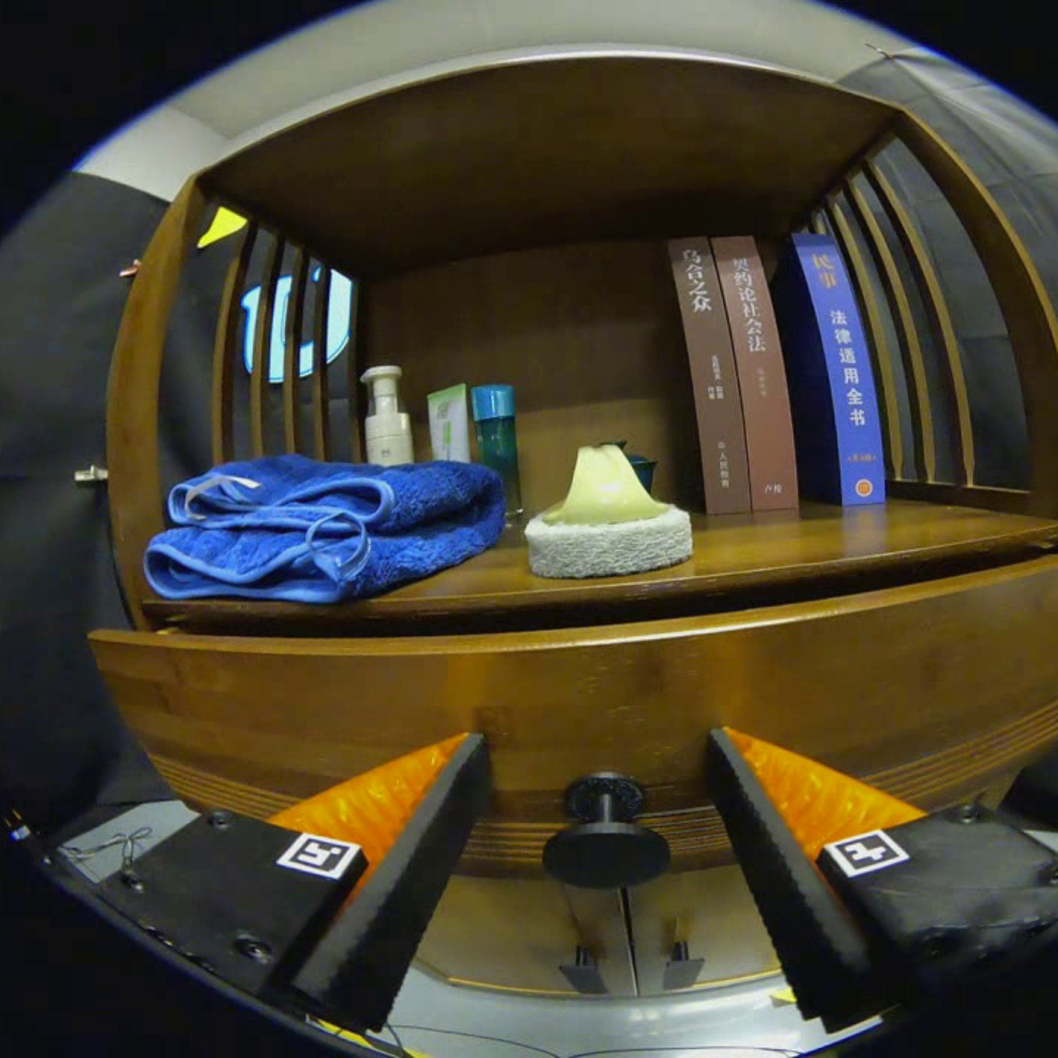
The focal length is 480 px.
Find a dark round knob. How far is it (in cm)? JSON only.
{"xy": [606, 839], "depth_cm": 10.2}
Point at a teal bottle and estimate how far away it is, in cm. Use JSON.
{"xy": [497, 434], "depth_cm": 40.8}
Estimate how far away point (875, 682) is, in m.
0.138
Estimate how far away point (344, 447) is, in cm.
47.1
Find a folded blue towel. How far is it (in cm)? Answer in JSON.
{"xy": [324, 529], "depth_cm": 19.1}
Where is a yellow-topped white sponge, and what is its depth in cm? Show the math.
Position in the image: (606, 525)
Opposite edges: (538, 514), (678, 508)
Apparent size = √((678 - 538)² + (514 - 508)²) = 140 px
True size ≈ 6.0 cm
Distance from the camera = focal length × true size / apparent size = 480 × 6.0 / 140 = 20.6 cm
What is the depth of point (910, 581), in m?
0.169
